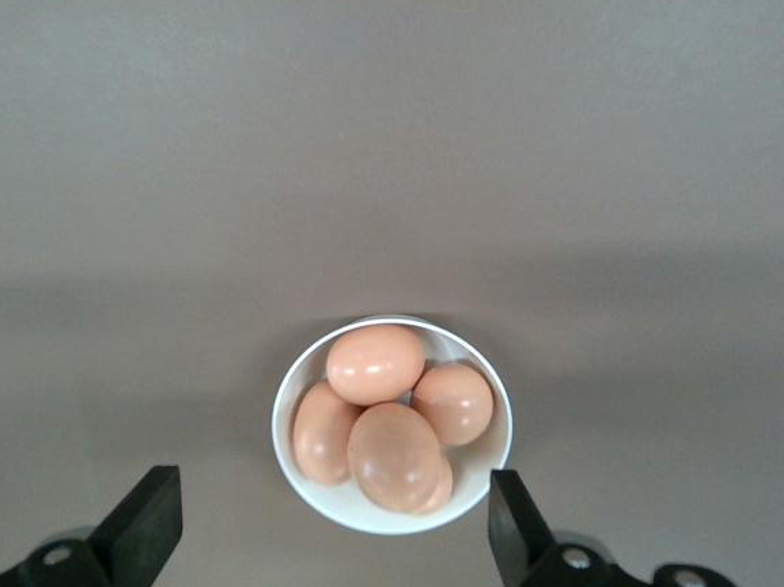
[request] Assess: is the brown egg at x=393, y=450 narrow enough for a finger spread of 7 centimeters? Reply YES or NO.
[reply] YES
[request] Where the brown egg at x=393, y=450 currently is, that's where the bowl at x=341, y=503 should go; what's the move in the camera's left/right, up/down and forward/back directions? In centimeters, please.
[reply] right by 2.6, up by 4.0 and back by 3.9
